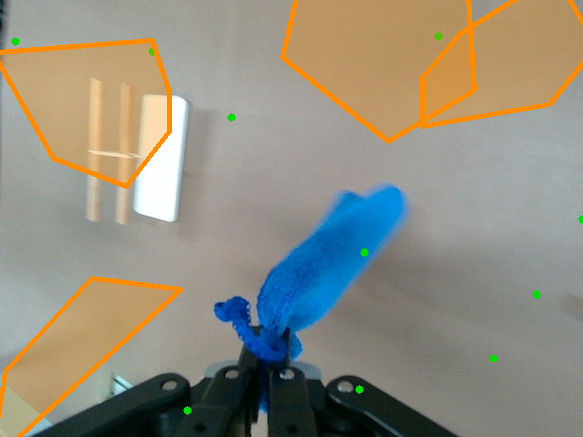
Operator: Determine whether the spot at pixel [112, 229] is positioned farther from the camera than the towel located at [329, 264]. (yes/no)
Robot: Yes.
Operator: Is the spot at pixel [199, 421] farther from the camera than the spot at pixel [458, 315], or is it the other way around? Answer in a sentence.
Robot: That's the spot at pixel [458, 315].
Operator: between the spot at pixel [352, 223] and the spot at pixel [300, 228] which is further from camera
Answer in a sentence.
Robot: It would be the spot at pixel [300, 228].
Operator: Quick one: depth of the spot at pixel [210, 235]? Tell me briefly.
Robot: 0.659 metres from the camera.
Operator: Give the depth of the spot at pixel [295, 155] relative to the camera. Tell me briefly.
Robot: 0.571 metres.
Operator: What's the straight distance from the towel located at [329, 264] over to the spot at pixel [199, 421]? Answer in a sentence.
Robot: The distance is about 0.100 metres.
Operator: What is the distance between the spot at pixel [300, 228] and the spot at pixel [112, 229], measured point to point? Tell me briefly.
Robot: ~0.471 metres
